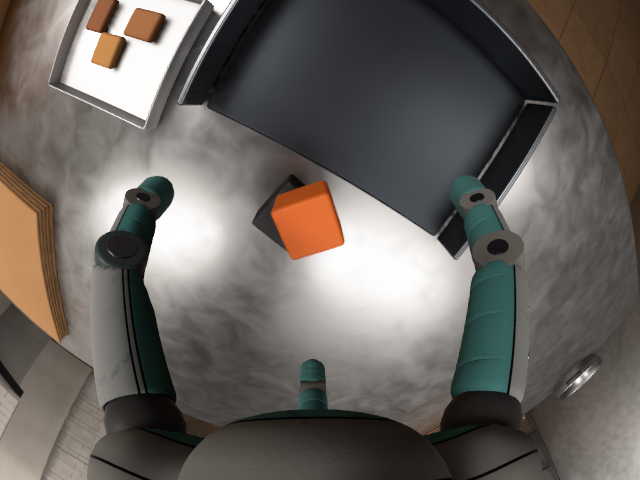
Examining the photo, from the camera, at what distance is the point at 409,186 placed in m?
0.272

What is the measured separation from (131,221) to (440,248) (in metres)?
0.330

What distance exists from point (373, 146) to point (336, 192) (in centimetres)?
6.4

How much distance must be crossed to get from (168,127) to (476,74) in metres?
0.343

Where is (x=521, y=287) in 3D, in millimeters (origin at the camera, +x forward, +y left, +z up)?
(67, -65, -15)

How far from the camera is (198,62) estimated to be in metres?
0.166

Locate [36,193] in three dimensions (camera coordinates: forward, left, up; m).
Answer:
(0.245, 0.468, 0.077)

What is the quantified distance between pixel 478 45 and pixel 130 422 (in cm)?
36.4

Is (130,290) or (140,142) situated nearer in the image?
(130,290)

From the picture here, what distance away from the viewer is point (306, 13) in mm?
185

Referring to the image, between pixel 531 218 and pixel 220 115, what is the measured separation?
43.4 cm

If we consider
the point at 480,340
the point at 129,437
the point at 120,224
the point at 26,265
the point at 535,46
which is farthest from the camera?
the point at 26,265

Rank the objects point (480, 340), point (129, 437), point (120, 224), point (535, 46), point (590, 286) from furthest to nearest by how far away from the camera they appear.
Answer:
1. point (590, 286)
2. point (535, 46)
3. point (120, 224)
4. point (480, 340)
5. point (129, 437)

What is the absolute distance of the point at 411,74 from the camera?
21.5 cm

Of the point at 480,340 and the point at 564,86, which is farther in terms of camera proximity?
the point at 564,86

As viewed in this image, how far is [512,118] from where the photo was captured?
0.231m

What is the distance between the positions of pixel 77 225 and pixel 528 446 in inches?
19.44

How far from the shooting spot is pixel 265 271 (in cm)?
32.7

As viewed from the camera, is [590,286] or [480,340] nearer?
[480,340]

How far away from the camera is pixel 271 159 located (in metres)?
0.262

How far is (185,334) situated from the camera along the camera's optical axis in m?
0.385

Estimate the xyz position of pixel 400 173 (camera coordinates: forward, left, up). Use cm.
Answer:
(26.5, -8.6, 7.1)

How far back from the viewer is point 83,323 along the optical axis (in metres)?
0.386
